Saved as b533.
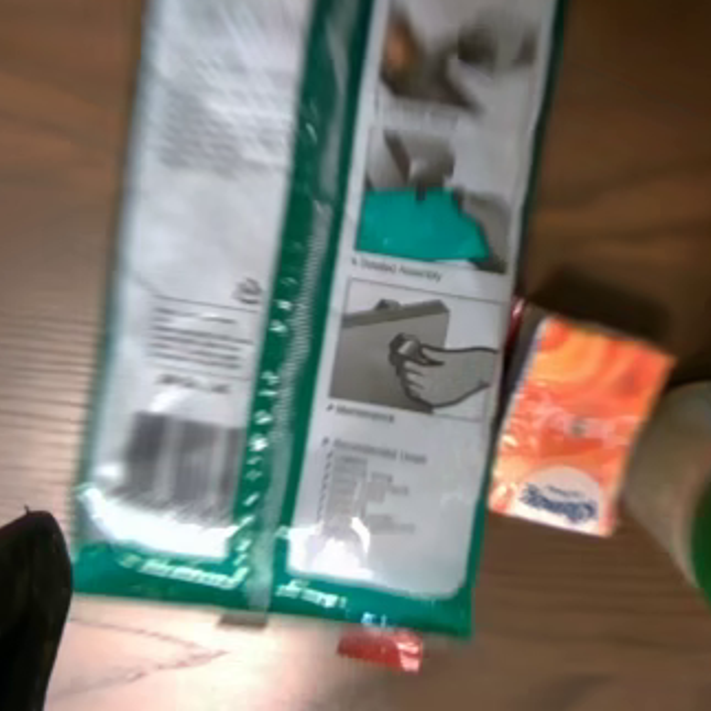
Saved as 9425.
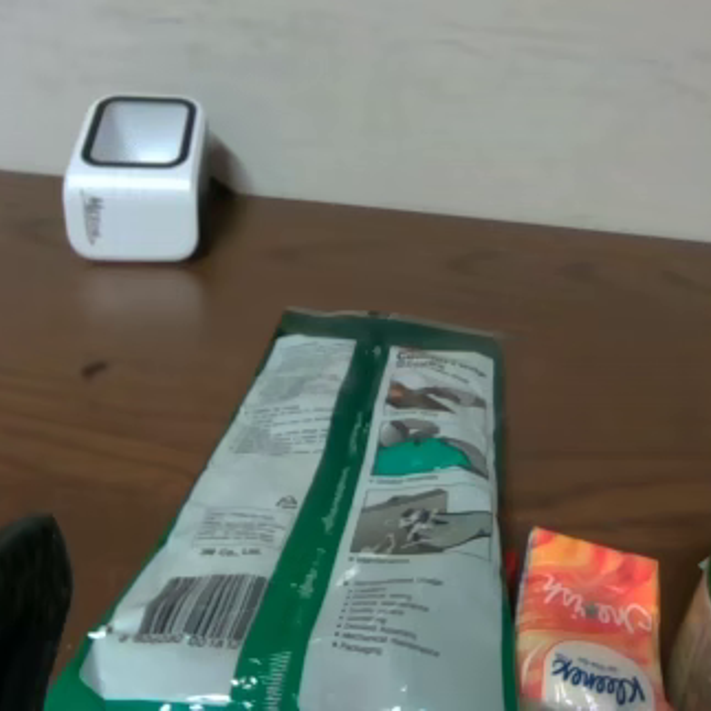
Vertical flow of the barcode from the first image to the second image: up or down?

Down

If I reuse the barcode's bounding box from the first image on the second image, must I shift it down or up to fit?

Down

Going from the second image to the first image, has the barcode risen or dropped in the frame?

Risen

